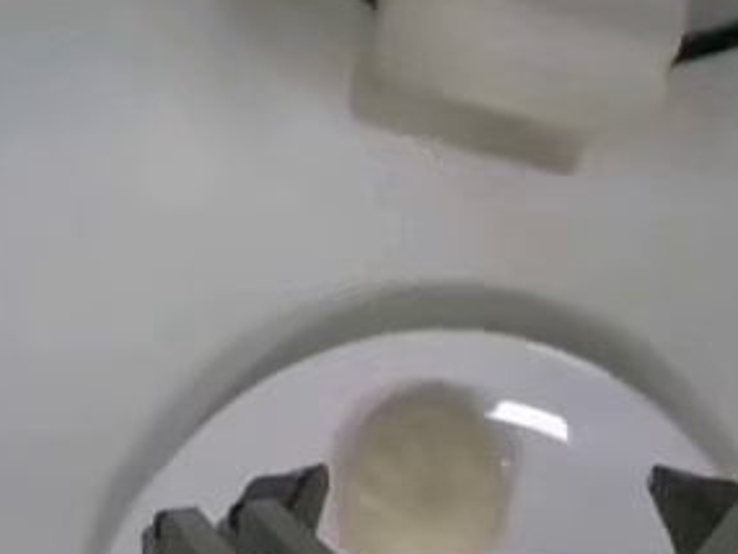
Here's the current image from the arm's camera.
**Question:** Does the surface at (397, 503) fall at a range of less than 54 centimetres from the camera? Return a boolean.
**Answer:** true

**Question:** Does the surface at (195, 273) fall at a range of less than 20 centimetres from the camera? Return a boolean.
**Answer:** false

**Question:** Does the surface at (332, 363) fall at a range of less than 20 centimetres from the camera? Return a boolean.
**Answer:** false

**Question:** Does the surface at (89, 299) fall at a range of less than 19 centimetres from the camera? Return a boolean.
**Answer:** false

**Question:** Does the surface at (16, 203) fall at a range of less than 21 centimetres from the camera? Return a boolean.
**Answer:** false

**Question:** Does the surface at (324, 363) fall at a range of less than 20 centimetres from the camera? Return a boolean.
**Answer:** false

